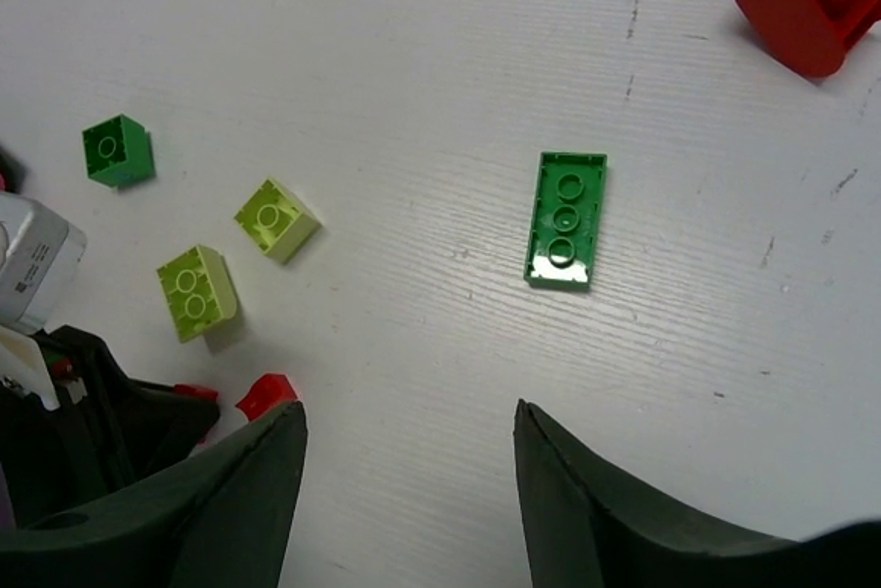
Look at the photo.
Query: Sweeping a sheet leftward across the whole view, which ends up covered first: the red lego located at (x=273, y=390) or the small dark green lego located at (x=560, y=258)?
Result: The small dark green lego.
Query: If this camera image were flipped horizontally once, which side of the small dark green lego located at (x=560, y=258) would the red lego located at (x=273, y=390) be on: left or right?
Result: Right.
